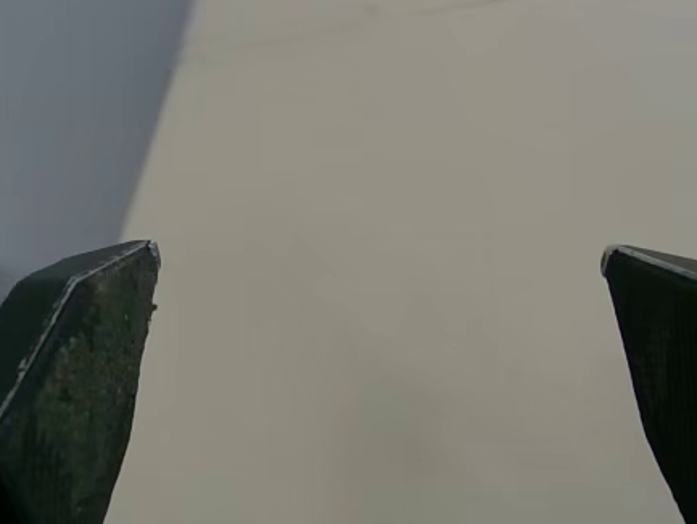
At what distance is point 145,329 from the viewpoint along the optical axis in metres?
0.10

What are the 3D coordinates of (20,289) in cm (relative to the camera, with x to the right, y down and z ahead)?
(-3.7, 0.3, 7.1)

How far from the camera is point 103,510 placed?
0.07m

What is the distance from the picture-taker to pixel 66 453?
0.216 feet

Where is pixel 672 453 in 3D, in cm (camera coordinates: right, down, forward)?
(4.1, 2.4, 7.7)

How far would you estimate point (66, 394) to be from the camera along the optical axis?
2.61 inches

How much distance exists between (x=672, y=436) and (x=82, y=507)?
0.233 feet

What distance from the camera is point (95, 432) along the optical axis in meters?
0.07

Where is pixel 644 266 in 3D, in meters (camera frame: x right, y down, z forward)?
(0.042, 0.001, 0.087)

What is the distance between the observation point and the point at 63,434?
65mm

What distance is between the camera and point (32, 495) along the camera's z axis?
59mm

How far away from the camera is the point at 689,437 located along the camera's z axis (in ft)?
0.24

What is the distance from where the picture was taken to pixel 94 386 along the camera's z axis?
7.3 cm
